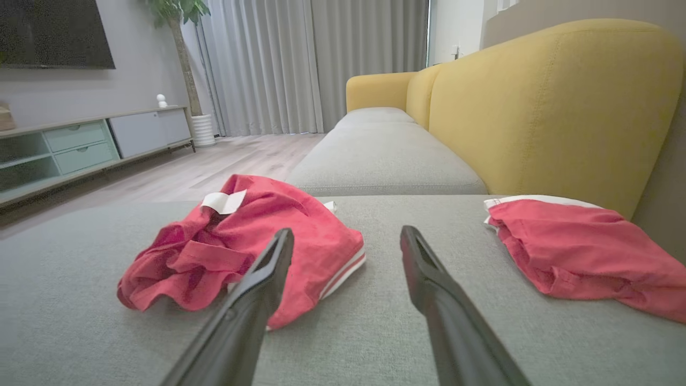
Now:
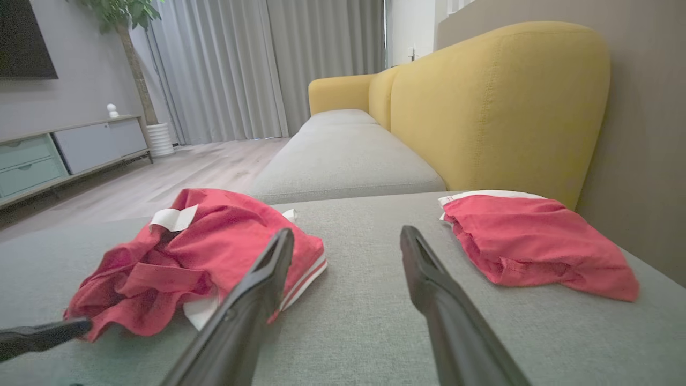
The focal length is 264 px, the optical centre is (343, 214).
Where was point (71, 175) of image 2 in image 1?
[121, 158]
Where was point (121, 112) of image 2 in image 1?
[169, 102]
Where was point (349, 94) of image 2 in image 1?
[387, 91]
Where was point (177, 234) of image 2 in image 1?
[225, 216]
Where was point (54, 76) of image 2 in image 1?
[112, 66]
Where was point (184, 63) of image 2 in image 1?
[229, 58]
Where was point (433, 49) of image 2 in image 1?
[479, 47]
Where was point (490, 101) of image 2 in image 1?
[544, 101]
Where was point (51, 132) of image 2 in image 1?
[107, 118]
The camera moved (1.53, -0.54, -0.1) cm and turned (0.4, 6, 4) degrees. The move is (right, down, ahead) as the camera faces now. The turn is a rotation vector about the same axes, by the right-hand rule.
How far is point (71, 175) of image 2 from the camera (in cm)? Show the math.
In image 1: (121, 158)
Lens distortion: too large to triangulate
Depth ≈ 188.7 cm
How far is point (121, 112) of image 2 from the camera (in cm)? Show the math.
In image 1: (169, 102)
Lens distortion: small
Without the rotation = (169, 102) rotated by (-0.4, -6, -4) degrees = (119, 109)
Shift in y = 109 - 112 = -3 px, too small to triangulate
Depth ≈ 279.2 cm
